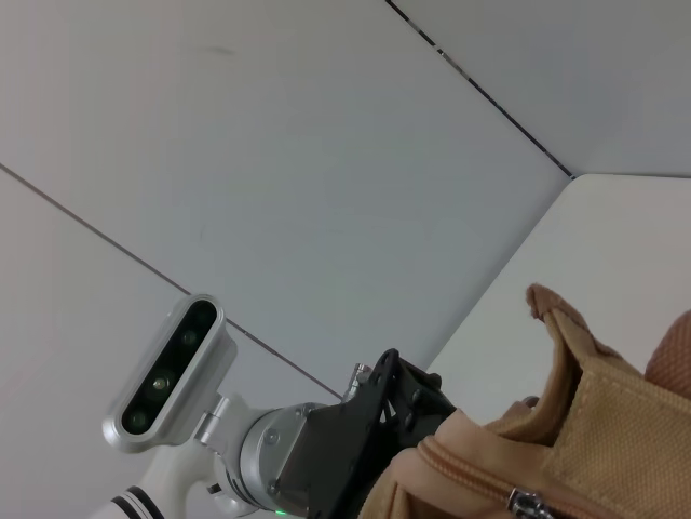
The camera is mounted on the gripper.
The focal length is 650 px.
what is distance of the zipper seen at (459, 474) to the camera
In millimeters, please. 188 mm
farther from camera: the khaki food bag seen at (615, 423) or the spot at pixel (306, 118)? The spot at pixel (306, 118)
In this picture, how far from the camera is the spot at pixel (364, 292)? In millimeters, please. 802 mm
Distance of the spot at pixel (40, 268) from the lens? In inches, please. 27.7 in
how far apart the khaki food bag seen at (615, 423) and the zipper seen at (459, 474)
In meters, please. 0.045 m
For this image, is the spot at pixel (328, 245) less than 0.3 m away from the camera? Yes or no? No
